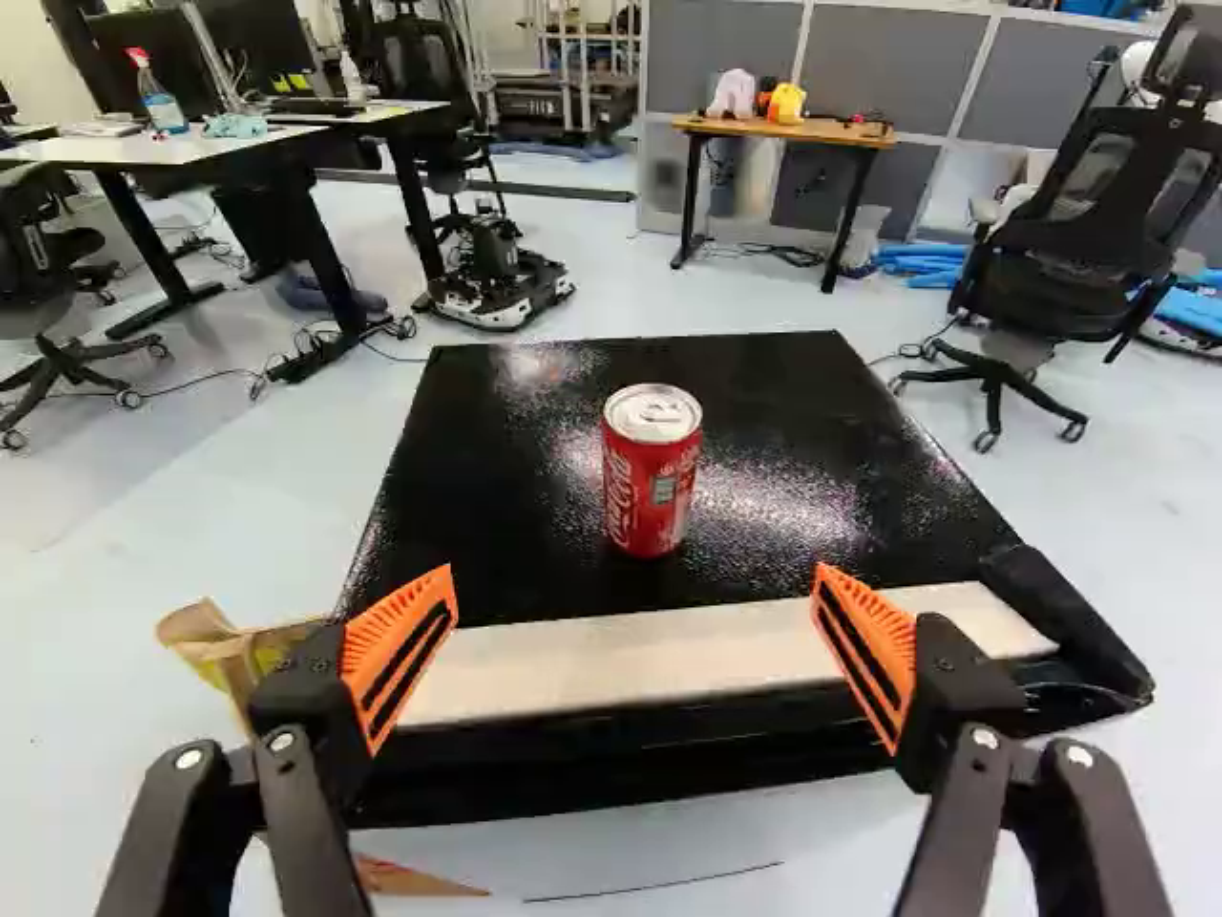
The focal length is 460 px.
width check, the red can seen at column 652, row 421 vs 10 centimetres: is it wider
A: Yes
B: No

B

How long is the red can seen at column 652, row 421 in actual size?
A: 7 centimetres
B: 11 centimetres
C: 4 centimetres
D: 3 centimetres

B

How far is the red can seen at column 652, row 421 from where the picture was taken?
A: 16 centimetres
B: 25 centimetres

B

